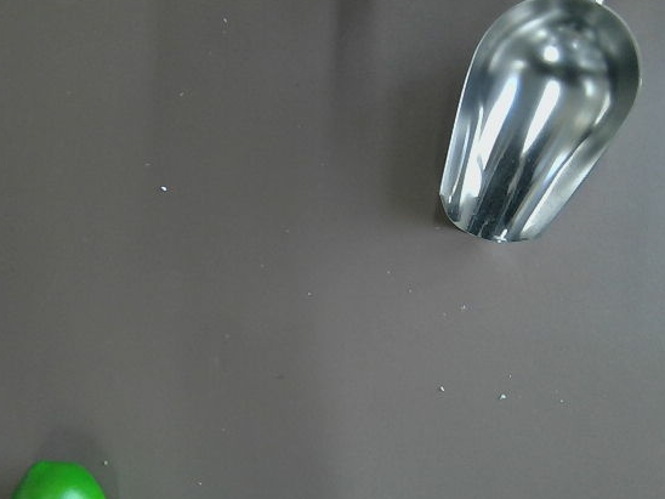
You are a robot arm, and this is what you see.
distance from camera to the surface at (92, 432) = 15 inches
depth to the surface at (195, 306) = 15 inches
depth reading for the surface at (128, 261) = 15 inches
